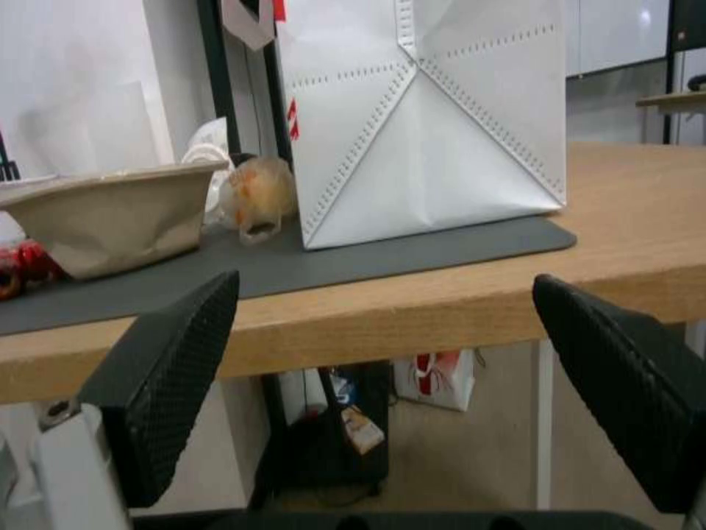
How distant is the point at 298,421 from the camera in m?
1.250

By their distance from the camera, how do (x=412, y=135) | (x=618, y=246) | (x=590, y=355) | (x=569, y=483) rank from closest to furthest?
(x=590, y=355), (x=618, y=246), (x=412, y=135), (x=569, y=483)

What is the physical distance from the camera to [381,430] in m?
1.188

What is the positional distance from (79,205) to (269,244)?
0.161 meters

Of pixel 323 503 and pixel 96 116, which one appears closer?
pixel 96 116

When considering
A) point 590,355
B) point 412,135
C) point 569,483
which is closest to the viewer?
point 590,355

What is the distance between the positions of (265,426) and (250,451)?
12.2 cm

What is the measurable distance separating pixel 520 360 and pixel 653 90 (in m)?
2.161

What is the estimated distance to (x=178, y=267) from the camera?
12.25 inches

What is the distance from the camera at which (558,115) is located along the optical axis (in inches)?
9.29

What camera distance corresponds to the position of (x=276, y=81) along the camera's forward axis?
1.365 metres

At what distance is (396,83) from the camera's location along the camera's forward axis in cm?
24.9

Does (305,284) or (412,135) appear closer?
(305,284)

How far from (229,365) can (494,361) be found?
157.2 centimetres

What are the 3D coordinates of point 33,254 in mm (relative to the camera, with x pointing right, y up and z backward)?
(-331, 10, -363)

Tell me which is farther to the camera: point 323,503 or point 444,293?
point 323,503

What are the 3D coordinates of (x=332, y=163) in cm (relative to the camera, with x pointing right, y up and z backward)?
(-1.7, 5.6, -26.2)

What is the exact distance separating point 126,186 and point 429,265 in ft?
0.881

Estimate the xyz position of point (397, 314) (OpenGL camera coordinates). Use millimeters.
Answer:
(19, -16, -160)

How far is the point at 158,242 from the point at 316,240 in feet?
0.575

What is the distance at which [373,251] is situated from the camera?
0.241 m

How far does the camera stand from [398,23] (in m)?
0.242

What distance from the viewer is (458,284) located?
16.8 centimetres
